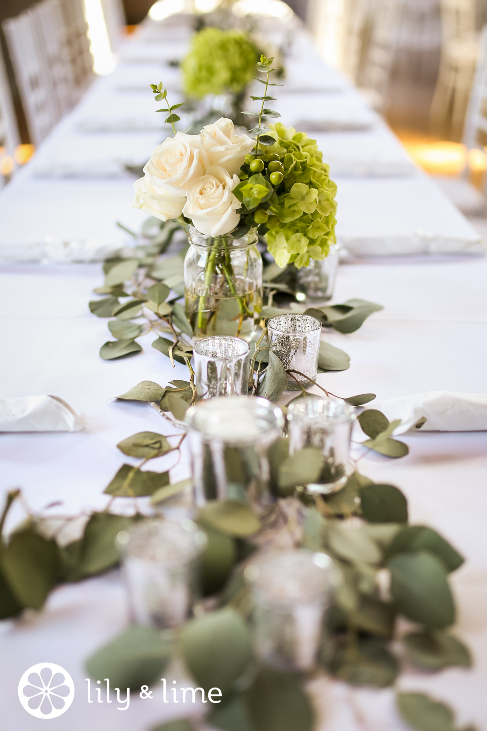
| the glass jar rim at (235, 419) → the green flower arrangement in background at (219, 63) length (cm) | 124.3 |
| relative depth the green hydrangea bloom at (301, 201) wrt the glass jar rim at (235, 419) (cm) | 18.7 |
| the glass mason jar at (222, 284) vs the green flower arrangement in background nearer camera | glass mason jar |
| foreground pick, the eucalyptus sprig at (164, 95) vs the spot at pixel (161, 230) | eucalyptus sprig at (164, 95) |
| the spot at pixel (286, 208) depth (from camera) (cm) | 96.9 |
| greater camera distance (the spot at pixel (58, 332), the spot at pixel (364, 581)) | spot at pixel (58, 332) |
